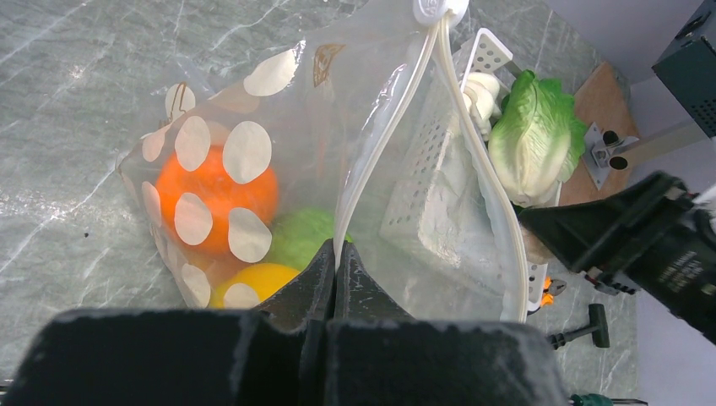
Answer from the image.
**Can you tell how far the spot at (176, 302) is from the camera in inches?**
12.1

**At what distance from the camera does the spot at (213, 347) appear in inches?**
1.3

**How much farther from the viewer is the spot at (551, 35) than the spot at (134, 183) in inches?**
16.0

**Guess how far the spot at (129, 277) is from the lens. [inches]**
11.5

